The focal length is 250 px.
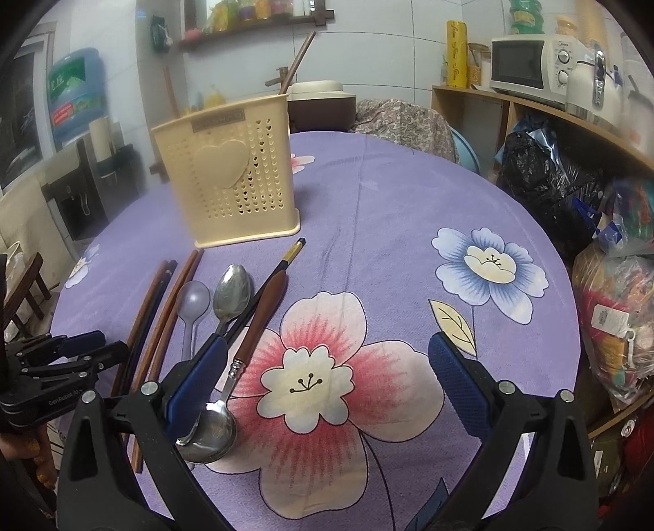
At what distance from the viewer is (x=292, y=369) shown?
0.533 feet

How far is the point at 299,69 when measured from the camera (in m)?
0.948

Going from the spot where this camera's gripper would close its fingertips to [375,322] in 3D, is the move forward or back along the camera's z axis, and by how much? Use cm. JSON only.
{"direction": "forward", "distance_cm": 6.0}

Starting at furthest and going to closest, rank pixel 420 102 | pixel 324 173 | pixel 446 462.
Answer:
pixel 420 102, pixel 324 173, pixel 446 462

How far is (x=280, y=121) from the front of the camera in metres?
0.201

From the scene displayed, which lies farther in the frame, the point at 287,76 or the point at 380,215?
the point at 380,215

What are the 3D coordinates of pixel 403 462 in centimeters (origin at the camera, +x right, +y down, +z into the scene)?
(4.4, 11.5, 10.7)

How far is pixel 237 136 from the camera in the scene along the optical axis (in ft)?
0.665

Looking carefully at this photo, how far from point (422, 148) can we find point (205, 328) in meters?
0.864

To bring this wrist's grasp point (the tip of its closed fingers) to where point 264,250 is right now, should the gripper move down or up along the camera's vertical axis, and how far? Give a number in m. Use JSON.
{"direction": "up", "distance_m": 0.051}

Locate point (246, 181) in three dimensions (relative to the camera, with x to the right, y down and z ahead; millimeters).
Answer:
(-82, -83, 237)

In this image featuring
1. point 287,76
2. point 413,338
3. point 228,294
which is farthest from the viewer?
point 287,76

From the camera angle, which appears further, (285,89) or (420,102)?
(420,102)

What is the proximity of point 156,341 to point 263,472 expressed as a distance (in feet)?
0.472

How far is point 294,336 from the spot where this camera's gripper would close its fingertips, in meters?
0.063

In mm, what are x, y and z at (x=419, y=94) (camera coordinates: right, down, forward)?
(476, -877, 1024)

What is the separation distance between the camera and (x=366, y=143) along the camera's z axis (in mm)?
544

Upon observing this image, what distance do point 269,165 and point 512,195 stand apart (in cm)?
65.7

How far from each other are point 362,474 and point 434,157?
0.562 metres

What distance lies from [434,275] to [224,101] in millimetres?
1319

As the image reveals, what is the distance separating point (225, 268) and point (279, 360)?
0.126 metres

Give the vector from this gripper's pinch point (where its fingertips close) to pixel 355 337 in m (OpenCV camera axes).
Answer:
(0.020, 0.018, 0.050)

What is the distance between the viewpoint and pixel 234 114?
188 mm

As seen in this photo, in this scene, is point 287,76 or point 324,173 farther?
point 324,173

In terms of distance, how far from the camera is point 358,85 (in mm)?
1013

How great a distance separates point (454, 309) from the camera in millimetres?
191

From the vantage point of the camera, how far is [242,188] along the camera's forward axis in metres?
0.241
